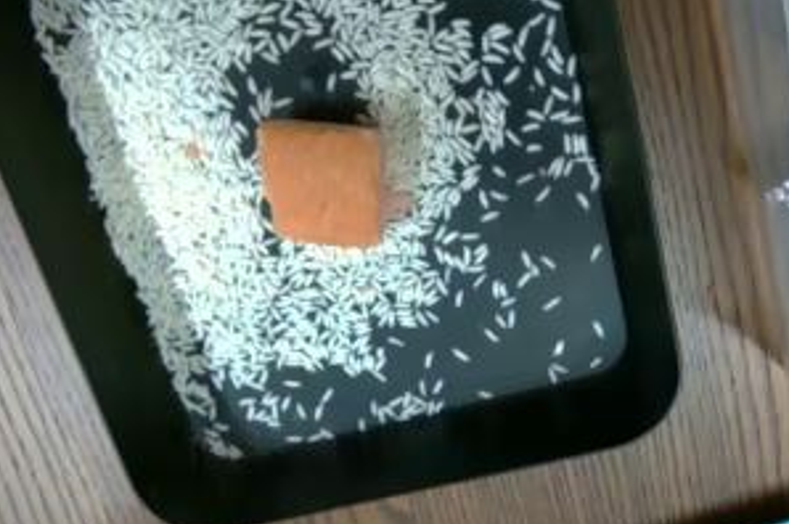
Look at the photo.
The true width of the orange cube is 0.036 m.
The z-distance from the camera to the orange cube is 0.264 m.
